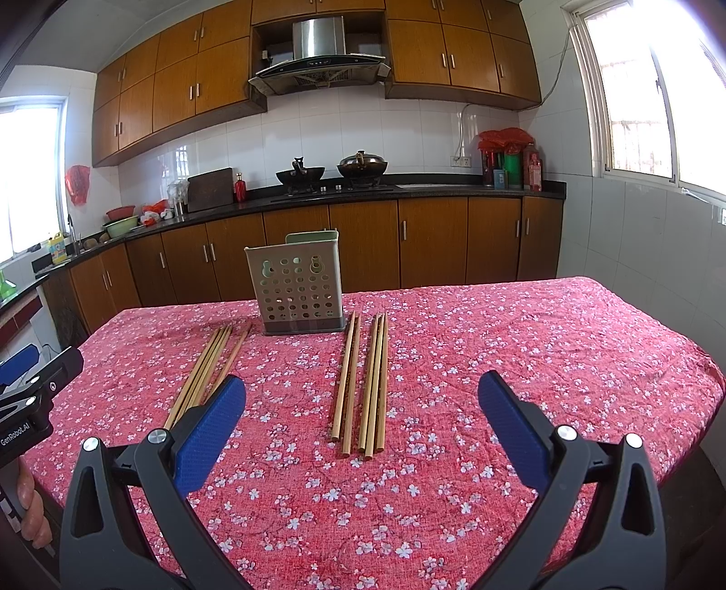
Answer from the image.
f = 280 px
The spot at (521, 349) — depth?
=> 33.5 centimetres.
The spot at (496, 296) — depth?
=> 50.5 centimetres.
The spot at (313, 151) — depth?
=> 183.2 centimetres.
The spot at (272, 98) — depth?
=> 164.7 centimetres.
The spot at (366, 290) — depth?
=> 166.1 centimetres.
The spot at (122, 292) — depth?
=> 142.9 centimetres.
